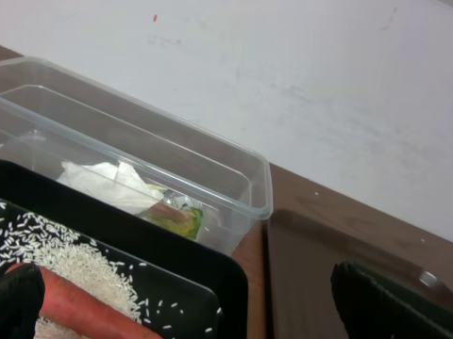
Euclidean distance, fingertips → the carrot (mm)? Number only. 155
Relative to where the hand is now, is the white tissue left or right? left
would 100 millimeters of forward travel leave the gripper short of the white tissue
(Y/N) Y
